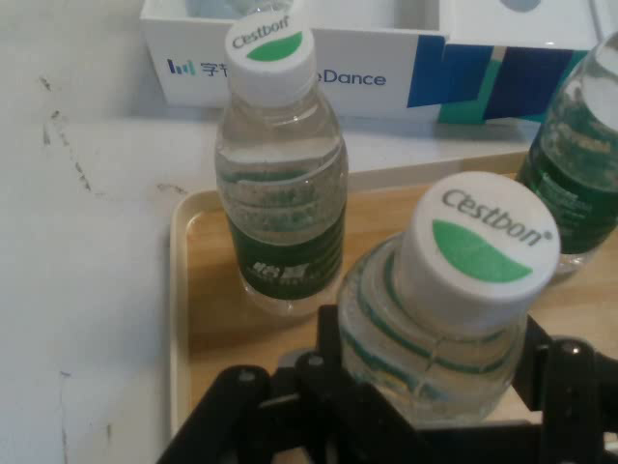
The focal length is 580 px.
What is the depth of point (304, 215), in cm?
25.2
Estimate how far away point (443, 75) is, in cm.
39.5
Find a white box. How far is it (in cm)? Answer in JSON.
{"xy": [421, 60], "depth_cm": 38.6}
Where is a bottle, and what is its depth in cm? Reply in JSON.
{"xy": [282, 155], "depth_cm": 22.3}
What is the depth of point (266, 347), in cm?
34.2
